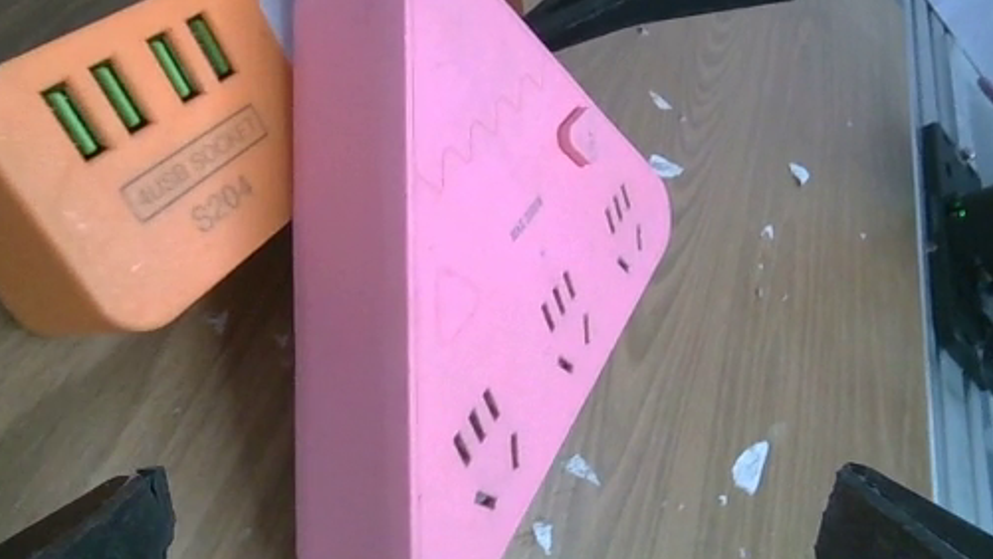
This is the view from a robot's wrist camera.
Assume the orange socket stays where it is. Does the gripper need to move right to align with it?
A) Yes B) No
B) No
To get to the orange socket in this view, which way must the pink socket block at (482,224) slide, left or right?
A) left B) right
A) left
